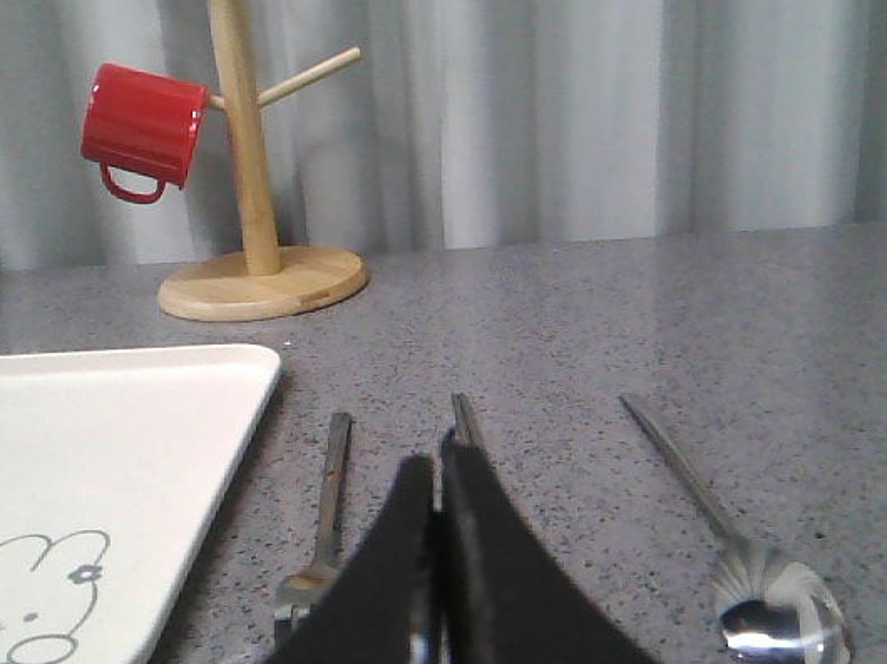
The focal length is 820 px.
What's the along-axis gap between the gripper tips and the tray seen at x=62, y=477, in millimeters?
about 208 millimeters
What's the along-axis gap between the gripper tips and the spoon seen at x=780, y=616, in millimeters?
about 97 millimeters
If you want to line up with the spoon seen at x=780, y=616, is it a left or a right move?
right
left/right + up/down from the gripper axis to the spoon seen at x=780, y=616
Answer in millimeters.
100 millimeters to the right, then 105 millimeters down
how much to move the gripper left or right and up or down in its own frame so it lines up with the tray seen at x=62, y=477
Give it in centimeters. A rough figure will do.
16 centimeters to the left, then 13 centimeters down
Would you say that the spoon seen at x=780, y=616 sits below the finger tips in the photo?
yes
